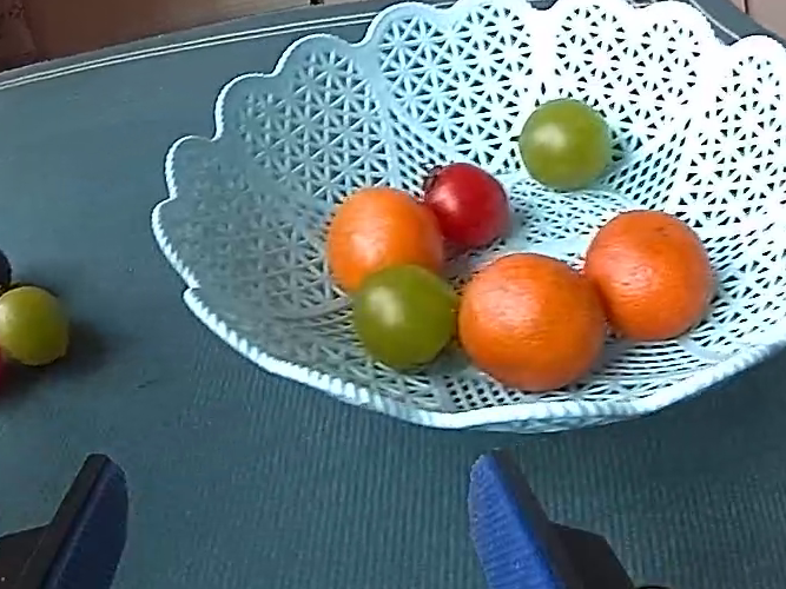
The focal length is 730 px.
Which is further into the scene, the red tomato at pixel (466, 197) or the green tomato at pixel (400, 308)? The red tomato
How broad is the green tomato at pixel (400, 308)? Approximately 29 mm
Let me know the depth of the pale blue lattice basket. Approximately 220 mm
